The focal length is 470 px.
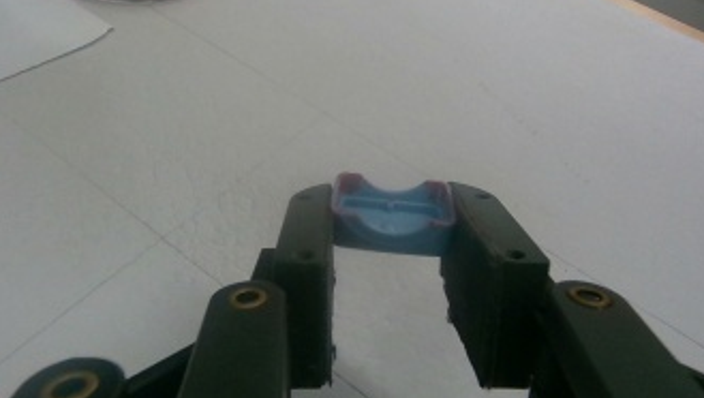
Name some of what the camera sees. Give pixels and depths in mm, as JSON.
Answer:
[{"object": "blue cap", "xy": [392, 217], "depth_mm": 85}]

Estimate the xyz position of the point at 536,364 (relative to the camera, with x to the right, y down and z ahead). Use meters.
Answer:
(0.028, 0.026, 0.072)

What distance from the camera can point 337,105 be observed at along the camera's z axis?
214 millimetres

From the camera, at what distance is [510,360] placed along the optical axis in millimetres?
74

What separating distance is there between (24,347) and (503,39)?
29.0 centimetres

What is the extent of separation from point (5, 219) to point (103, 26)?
0.365 feet

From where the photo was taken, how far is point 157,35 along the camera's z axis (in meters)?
0.216

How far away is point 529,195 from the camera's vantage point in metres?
0.204

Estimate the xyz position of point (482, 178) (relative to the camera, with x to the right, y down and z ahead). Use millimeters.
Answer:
(57, -9, 204)

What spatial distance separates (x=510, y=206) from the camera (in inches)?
7.71

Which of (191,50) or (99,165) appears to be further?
(191,50)

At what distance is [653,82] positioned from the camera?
12.11 inches

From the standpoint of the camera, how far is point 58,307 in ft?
0.420

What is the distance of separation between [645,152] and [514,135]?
78 mm

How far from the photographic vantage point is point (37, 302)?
127 mm

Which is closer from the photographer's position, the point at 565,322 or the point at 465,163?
the point at 565,322
